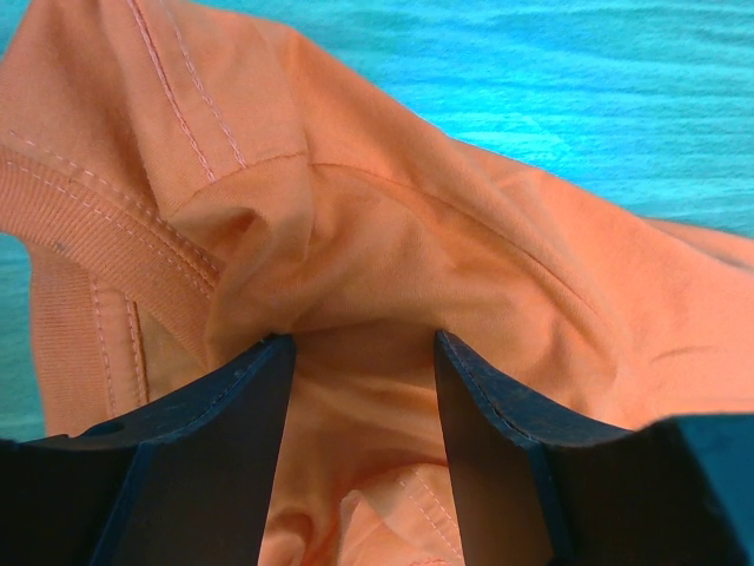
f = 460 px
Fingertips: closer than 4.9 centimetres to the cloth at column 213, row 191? Nope
